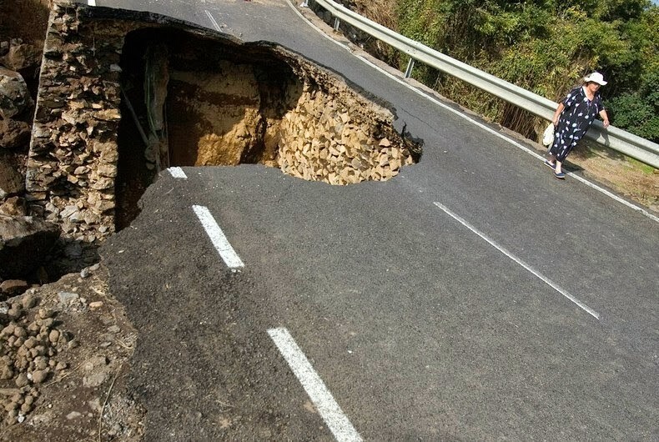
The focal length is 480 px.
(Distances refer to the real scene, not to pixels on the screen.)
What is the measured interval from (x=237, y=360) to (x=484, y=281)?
268 cm

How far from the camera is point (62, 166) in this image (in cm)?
717

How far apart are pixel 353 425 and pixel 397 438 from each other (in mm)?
294

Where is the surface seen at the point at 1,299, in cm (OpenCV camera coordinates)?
(-279, 67, 411)

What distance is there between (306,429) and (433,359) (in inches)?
48.6

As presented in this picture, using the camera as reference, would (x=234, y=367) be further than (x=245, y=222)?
No

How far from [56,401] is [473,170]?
20.3 feet

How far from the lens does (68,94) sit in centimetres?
702

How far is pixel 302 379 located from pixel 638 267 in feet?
15.2

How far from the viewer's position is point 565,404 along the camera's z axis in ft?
12.1

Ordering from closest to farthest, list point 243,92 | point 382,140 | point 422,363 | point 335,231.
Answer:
1. point 422,363
2. point 335,231
3. point 382,140
4. point 243,92

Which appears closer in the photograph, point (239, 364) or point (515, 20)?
point (239, 364)

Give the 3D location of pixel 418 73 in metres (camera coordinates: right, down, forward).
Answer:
(2.39, -3.96, 12.98)

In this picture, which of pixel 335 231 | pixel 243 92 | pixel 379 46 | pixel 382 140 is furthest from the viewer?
pixel 379 46

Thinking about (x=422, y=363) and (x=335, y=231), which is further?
(x=335, y=231)

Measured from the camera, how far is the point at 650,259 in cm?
602

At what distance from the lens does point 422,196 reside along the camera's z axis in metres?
6.34

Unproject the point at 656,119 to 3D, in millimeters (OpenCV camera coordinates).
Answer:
(8282, -2570, 12250)

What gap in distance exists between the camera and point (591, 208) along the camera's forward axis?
7.06 m

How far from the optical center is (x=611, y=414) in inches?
145

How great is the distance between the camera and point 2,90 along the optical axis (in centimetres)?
710

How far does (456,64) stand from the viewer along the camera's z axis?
10273mm

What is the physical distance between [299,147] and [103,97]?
3.79 m
